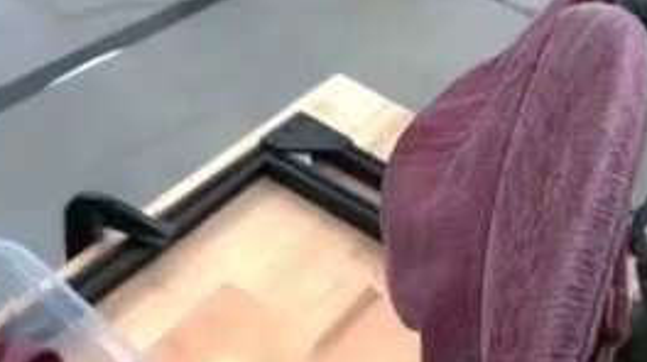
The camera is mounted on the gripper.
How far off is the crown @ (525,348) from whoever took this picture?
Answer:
approximately 8.8 cm
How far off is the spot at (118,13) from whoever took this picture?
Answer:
approximately 240.1 cm
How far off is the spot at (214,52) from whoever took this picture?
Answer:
approximately 232.8 cm
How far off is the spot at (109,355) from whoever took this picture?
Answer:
approximately 38.4 cm
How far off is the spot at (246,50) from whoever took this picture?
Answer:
approximately 236.1 cm
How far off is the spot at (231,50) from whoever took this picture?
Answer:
approximately 235.0 cm
